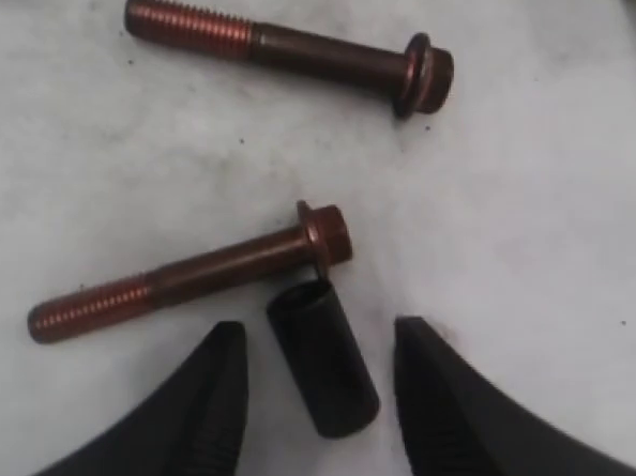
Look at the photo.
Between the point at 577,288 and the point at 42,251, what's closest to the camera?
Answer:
The point at 42,251
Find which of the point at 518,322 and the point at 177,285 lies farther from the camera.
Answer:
The point at 518,322
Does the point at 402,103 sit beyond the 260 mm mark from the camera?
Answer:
No
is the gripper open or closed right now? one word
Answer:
Open
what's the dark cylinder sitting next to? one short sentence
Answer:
It's next to the flanged head of the lower bolt.
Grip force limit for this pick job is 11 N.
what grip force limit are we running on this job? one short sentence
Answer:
The grip force limit is 11 N.
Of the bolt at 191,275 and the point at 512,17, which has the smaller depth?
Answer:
The bolt at 191,275
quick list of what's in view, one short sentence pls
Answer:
Two reddish-brown flanged bolts, a black cylinder and two dark gripper fingers over a pale surface.
